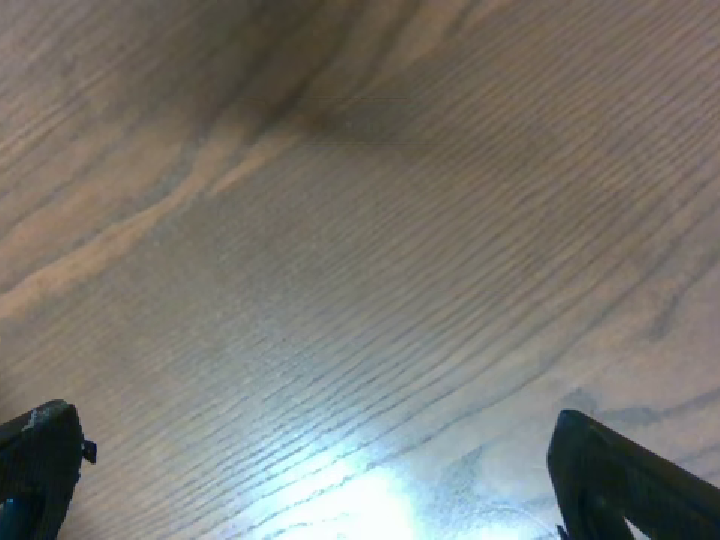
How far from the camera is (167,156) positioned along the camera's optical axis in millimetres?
241

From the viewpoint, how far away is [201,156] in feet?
0.792

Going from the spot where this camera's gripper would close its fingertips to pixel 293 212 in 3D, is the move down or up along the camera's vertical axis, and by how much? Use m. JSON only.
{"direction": "up", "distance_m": 0.064}

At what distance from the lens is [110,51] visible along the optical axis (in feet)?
0.779

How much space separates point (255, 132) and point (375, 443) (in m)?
0.169

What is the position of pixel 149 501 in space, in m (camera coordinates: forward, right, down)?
(0.250, -0.113, 0.125)

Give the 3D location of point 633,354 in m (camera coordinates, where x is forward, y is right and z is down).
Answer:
(0.251, 0.133, 0.041)

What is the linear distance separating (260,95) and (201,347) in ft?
0.434

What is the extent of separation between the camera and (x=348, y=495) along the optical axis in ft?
0.827

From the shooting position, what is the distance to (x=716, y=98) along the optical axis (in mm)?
246

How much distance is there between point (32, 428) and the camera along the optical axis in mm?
79

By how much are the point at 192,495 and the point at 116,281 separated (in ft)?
0.397

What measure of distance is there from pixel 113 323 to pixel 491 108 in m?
0.221

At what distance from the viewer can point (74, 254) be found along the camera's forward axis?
242 mm

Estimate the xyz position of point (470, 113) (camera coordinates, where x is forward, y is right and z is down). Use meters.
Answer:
(0.244, 0.053, -0.077)

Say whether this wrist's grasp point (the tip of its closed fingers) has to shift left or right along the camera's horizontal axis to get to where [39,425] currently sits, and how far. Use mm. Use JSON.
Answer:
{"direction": "left", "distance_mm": 47}

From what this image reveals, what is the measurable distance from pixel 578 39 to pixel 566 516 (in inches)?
8.91

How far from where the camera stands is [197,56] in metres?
0.239

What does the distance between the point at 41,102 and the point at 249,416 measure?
198 mm

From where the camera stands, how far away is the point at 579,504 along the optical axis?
88 millimetres

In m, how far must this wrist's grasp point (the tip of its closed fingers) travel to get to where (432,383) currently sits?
0.164

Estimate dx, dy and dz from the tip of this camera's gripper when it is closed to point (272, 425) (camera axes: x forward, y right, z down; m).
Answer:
(0.155, -0.036, 0.046)
